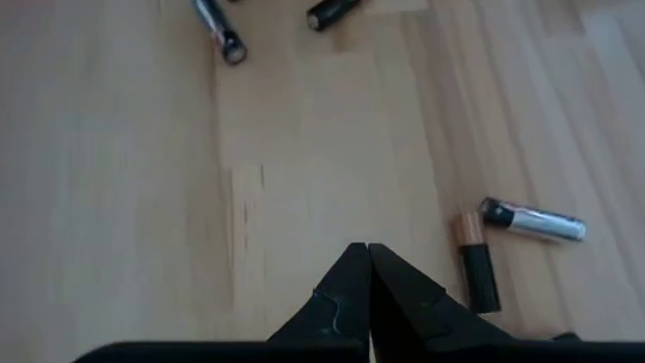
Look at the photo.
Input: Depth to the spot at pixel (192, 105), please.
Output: 21.6 cm.
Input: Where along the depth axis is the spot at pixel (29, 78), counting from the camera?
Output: 22.0 cm.
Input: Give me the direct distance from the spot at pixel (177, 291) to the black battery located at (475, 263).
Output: 14.2 cm.
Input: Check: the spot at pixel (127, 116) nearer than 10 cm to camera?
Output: No.
